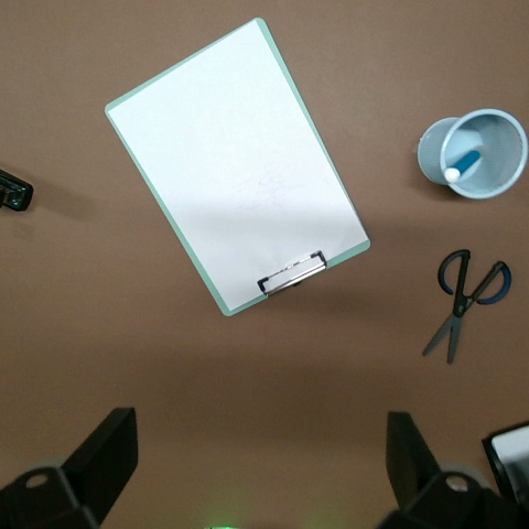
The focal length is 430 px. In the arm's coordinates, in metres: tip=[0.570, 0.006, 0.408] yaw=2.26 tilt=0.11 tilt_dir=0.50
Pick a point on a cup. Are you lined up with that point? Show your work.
Cup: at (509, 165)
Going straight down, the gripper lands at: (288, 241)
Error right in the picture ≈ 0.242 m
Error up in the picture ≈ 0.094 m
Picture right, in the arm's axes = (cos(yaw), sin(yaw)) = (cos(2.26), sin(2.26)) = (-0.636, 0.772)
Picture up, in the arm's axes = (-sin(yaw), cos(yaw)) = (-0.772, -0.636)
Move = error right × picture right + error up × picture up = 0.242 × (-0.636, 0.772) + 0.094 × (-0.772, -0.636) = (-0.226, 0.127) m
Goal = tip + move = (0.570, 0.006) + (-0.226, 0.127) = (0.344, 0.133) m
Distance to move = √((-0.226)² + 0.127²) = 0.259 m
Lined up (within 0.02 m)? 0.259 ≥ 0.02, so no
